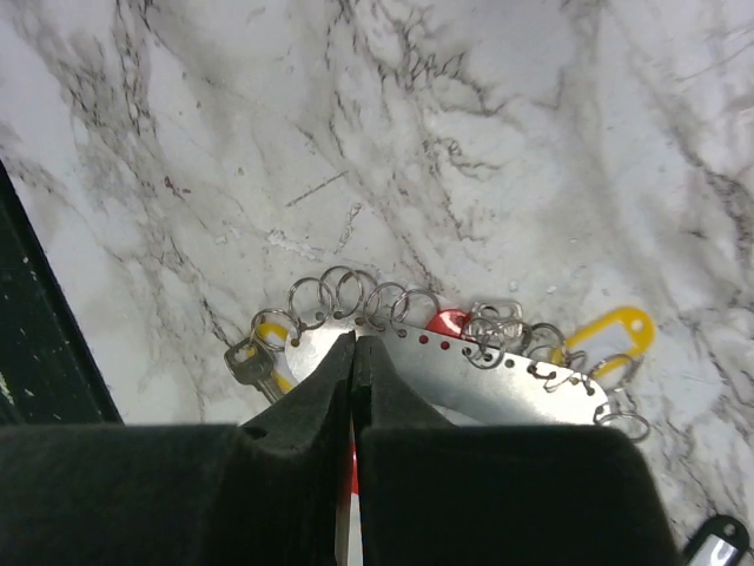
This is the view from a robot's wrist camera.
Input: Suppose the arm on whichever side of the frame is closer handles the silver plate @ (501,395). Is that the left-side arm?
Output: No.
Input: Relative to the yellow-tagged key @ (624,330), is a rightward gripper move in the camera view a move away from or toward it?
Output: Toward.
